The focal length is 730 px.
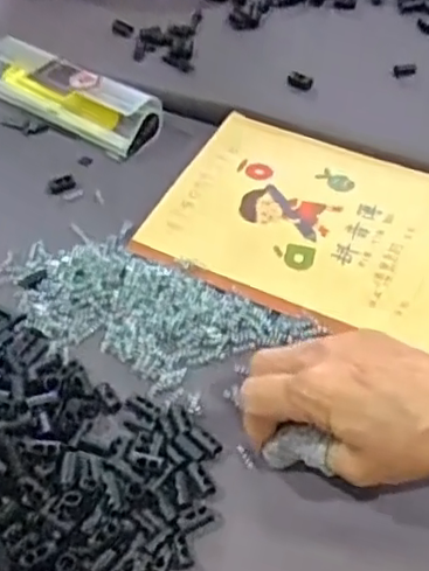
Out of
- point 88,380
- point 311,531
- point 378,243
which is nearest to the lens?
point 311,531

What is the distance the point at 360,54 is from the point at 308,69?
46mm

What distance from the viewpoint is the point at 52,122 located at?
574 millimetres

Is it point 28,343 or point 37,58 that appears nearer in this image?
point 28,343

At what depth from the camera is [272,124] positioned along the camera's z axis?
1.777 feet

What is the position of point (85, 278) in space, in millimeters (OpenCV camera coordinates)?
(-81, -4, 459)

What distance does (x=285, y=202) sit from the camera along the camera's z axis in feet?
1.59

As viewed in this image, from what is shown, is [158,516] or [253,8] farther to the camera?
[253,8]

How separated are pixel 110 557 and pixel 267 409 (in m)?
0.10

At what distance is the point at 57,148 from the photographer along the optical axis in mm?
571

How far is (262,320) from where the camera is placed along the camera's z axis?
431 millimetres

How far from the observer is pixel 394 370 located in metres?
0.33

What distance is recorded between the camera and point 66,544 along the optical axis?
34.2 cm

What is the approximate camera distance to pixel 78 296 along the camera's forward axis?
453 mm

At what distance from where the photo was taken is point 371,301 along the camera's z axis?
432 millimetres

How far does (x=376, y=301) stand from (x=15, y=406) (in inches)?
8.47

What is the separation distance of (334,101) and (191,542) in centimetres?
36.1

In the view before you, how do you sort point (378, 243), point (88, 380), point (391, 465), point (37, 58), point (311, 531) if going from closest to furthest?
point (391, 465) < point (311, 531) < point (88, 380) < point (378, 243) < point (37, 58)

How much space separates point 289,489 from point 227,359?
0.288ft

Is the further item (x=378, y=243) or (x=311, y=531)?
(x=378, y=243)

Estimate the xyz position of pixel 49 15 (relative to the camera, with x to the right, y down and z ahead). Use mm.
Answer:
(-146, -237, 660)

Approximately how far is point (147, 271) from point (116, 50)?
9.75 inches

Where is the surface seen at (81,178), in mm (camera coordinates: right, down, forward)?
(-97, -77, 535)
